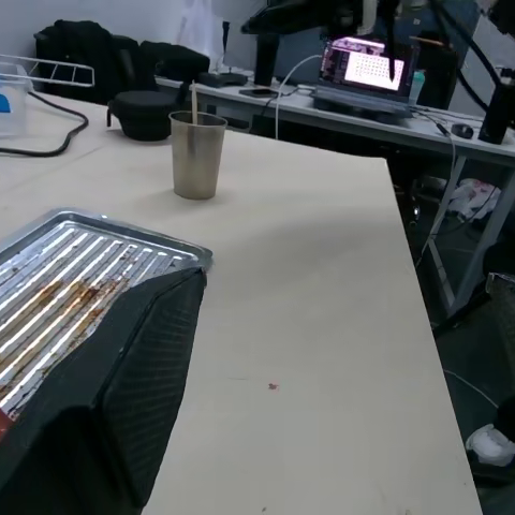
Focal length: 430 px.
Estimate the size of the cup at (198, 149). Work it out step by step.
Physical size ~ 10.1 cm
Opposite edges: (198, 113), (198, 199)
Size in pixels = 199 - 113 = 86 px
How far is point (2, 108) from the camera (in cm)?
53.6
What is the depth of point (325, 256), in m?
0.422
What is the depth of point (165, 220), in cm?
42.5
